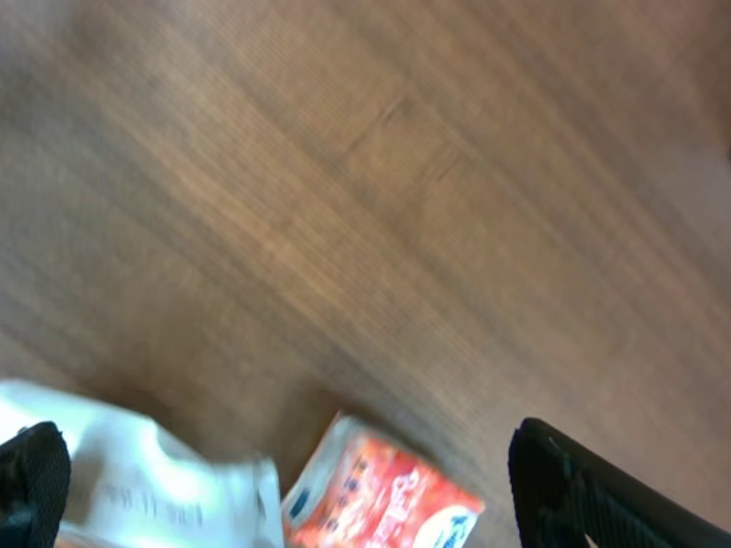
Please report the distance between the fingertips and the red packet near x=386, y=495. Use a full sentence. The gap between the jaw tips and the red packet near x=386, y=495 is about 0.124 metres.
